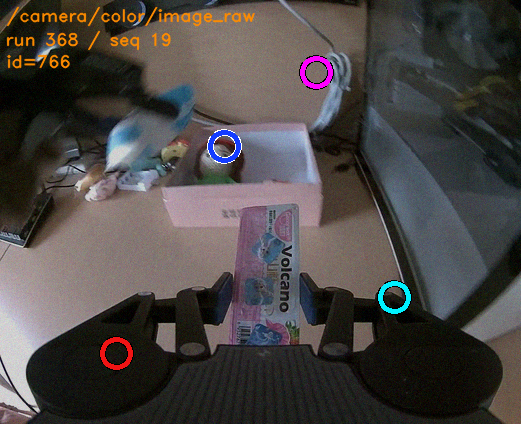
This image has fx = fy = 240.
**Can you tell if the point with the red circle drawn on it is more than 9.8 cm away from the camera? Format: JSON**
{"value": false}

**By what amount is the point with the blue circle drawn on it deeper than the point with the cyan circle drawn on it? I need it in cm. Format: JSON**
{"value_cm": 27.8}

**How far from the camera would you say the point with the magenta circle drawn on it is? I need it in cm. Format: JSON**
{"value_cm": 38.3}

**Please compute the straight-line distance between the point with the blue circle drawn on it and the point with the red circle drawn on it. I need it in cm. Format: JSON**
{"value_cm": 34.6}

